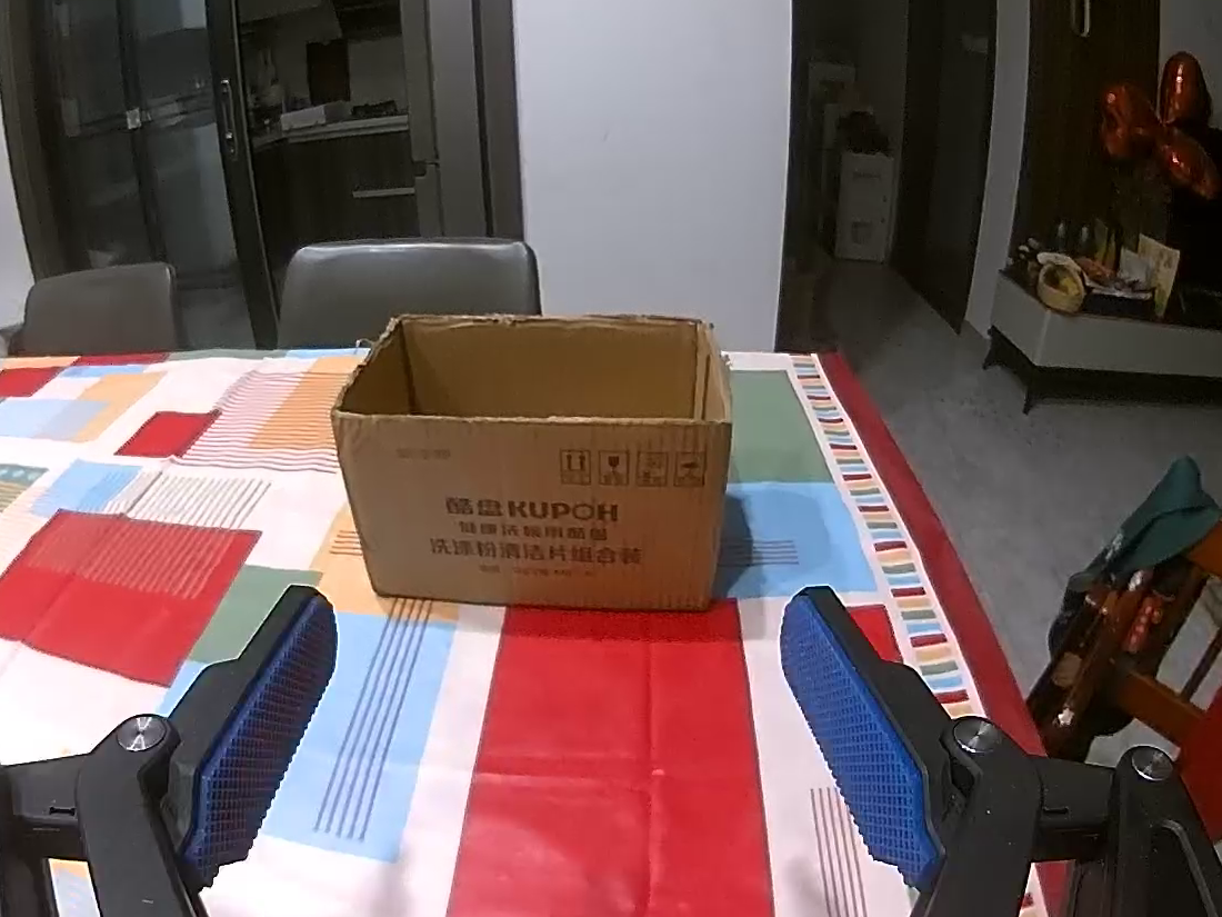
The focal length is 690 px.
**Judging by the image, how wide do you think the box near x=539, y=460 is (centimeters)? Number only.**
22.8

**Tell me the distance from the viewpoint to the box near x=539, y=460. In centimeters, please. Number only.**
38.1

